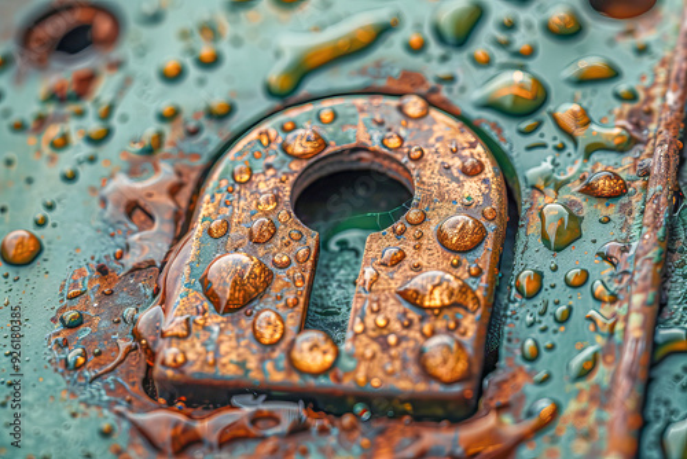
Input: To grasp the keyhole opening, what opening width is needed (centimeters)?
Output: about 0.8 cm
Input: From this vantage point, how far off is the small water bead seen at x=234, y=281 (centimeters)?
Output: about 8.6 cm
